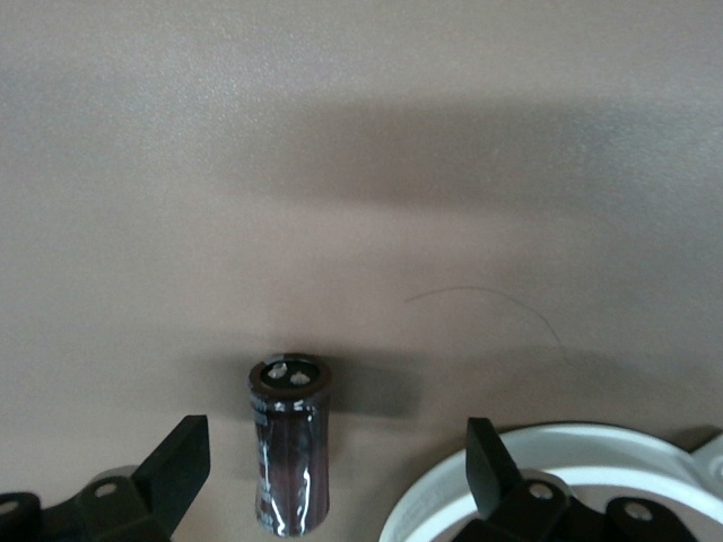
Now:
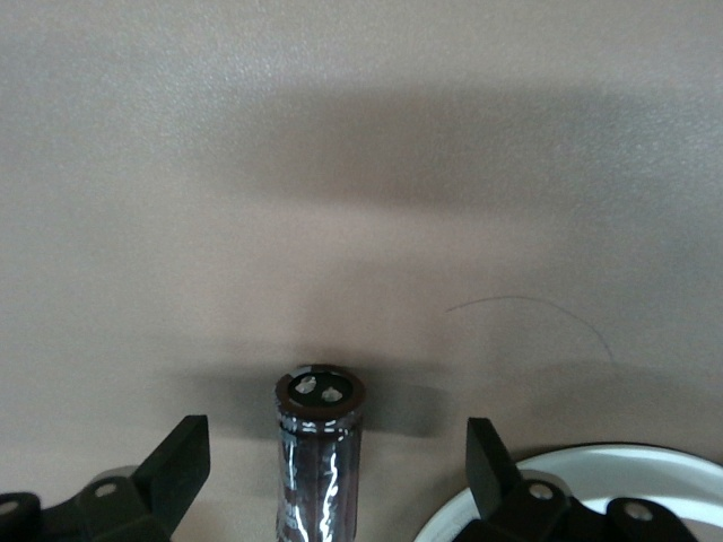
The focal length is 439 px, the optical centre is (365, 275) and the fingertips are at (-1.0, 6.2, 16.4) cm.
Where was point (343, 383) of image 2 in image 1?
[311, 368]
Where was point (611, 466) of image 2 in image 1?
[564, 444]
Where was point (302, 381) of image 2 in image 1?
[274, 367]
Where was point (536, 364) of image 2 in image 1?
[489, 349]
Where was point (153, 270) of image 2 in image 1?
[141, 269]
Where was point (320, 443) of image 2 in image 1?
[289, 421]
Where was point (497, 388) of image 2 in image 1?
[455, 372]
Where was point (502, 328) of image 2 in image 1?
[456, 316]
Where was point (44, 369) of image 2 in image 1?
[42, 363]
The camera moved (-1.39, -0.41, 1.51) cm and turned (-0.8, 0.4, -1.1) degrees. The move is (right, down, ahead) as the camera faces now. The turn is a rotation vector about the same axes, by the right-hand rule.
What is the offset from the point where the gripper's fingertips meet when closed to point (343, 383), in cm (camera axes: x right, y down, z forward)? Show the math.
Same point in image 1: (311, 368)
Lens distortion: small
Without the rotation = (311, 368) rotated by (0.8, -0.4, 1.1) degrees = (306, 361)
Parallax in x = 306 - 343 = -37 px
Pixels from centre = 306 - 365 = -59 px
Depth = (focal length * move right - pixels from centre * move ahead) / parallax = (439 * (-1.39) - (-59) * 1.51) / (-37) = (-610.21 - (-89.09)) / (-37) = -521.12 / (-37) = 14.1 cm
Right of the camera = (x - centre x) * depth / focal length = (343 - 365) * 14.1 / 439 = -0.7 cm
Down from the camera = (y - centre y) * depth / focal length = (383 - 275) * 14.1 / 439 = 3.5 cm
From the fingertips = (right, down, depth) - fingertips = (-0.7, 3.5, 14.1) - (-1.0, 6.2, 16.4) = (0.3, -2.7, -2.3) cm
Between the fingers? no
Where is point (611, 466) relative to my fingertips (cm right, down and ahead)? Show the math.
Same point in image 1: (564, 444)
Lens distortion: small
Without the rotation = (564, 444) rotated by (0.8, -0.4, 1.1) degrees = (556, 440)
Parallax in x = 556 - 611 = -55 px
Pixels from centre = 556 - 365 = 191 px
Depth = (focal length * move right - pixels from centre * move ahead) / parallax = (439 * (-1.39) - 191 * 1.51) / (-55) = (-610.21 - 288.41) / (-55) = -898.62 / (-55) = 16.3 cm
Right of the camera ≈ 9.3 cm
Down from the camera ≈ 7.2 cm
From the fingertips = (right, down, depth) - fingertips = (9.3, 7.2, 16.3) - (-1.0, 6.2, 16.4) = (10.3, 1.0, -0.1) cm
Between the fingers? no
